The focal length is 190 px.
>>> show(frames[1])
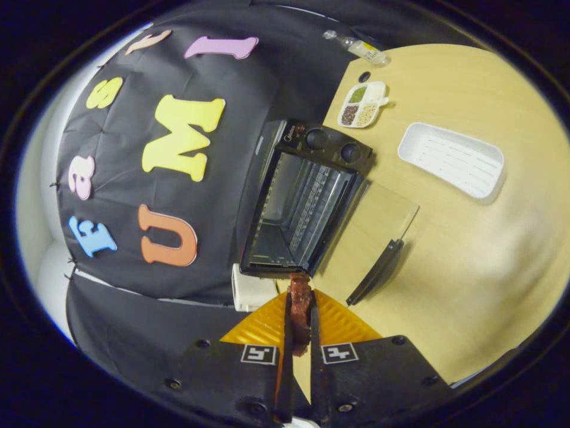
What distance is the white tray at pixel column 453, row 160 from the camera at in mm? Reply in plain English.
About 172mm.
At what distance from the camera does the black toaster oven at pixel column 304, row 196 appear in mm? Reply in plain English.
Approximately 483mm.
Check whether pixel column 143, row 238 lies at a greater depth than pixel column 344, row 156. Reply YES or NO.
YES.
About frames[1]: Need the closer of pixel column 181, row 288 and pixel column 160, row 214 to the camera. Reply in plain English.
Pixel column 160, row 214, by the look of it.
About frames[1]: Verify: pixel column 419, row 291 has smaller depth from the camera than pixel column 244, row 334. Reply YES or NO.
NO.
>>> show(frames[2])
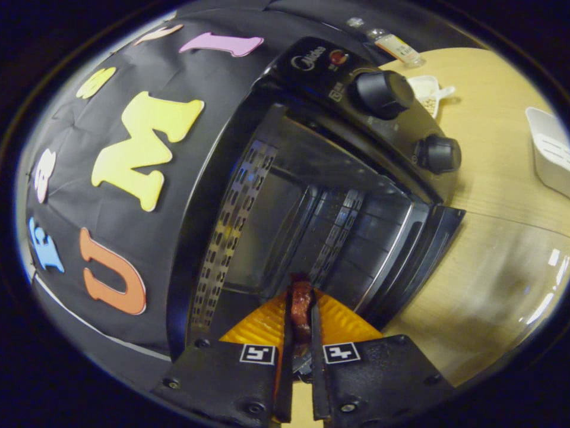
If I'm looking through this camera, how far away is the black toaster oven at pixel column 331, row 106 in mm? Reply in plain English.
It's 79mm away.
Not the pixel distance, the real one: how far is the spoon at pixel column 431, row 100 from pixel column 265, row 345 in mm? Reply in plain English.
About 349mm apart.
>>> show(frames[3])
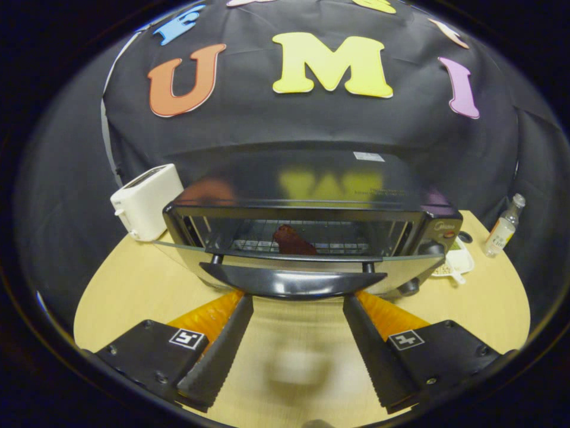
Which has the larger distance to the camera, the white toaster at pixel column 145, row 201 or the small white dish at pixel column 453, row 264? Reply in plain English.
The white toaster is further away.
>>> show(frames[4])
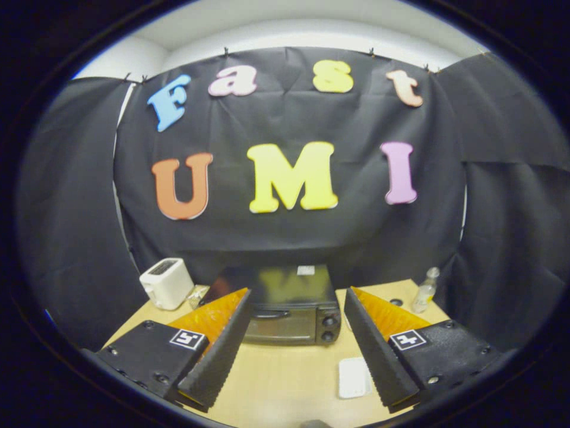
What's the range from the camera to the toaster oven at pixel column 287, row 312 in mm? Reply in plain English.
The toaster oven at pixel column 287, row 312 sits about 355mm away.
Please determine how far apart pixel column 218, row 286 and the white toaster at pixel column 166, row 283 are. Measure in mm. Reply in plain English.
approx 248mm
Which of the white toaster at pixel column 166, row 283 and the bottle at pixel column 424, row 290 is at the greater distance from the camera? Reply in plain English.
The white toaster is deeper.
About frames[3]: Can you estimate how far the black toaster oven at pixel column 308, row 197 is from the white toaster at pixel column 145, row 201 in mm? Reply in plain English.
Somewhere around 413mm.
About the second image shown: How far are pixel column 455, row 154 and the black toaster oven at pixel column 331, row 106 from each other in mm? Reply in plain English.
roughly 98mm
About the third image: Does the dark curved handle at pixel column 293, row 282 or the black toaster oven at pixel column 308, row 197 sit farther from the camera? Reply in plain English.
The black toaster oven is further away.
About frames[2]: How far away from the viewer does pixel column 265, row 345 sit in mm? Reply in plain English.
It's about 63mm away.
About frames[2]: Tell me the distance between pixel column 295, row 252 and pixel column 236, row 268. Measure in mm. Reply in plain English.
Best guess: 108mm.
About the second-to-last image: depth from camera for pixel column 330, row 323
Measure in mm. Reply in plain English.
Looks like 230mm.
